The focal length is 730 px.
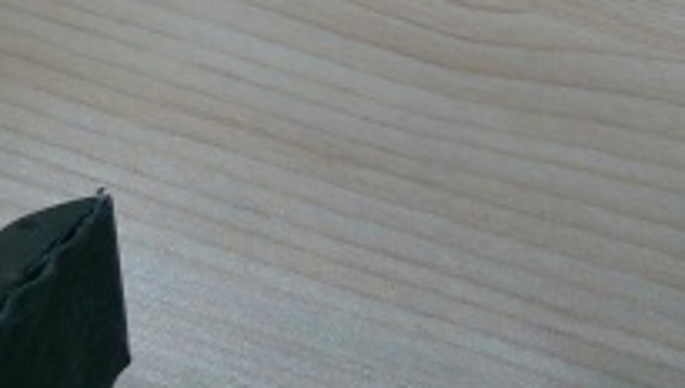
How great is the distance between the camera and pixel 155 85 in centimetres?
15.6

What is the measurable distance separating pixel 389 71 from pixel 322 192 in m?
0.03

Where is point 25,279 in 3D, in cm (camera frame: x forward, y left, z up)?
(7.3, 3.1, -0.8)

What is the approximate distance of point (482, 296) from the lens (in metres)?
0.13

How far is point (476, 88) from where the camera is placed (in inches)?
6.16

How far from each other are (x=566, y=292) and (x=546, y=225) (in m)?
0.01

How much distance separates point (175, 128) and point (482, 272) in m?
0.07

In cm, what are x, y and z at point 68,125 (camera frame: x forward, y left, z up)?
(15.1, 5.5, 1.4)

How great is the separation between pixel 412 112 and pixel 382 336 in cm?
5.0

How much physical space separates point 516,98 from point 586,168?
22 millimetres

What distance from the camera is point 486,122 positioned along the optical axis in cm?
15.2

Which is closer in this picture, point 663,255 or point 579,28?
point 663,255

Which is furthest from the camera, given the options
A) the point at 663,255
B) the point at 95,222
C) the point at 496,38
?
the point at 496,38

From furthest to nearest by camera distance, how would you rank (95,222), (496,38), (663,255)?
(496,38), (663,255), (95,222)

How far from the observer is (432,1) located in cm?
16.9

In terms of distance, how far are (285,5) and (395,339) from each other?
0.08 meters

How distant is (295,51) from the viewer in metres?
0.16

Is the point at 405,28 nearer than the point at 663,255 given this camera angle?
No

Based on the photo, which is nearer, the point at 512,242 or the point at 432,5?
the point at 512,242

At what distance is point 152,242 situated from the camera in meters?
0.14

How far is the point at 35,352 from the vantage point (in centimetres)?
7.3

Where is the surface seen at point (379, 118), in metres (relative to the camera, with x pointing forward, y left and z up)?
(0.152, -0.008, 0.016)

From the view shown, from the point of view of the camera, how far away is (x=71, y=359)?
80mm
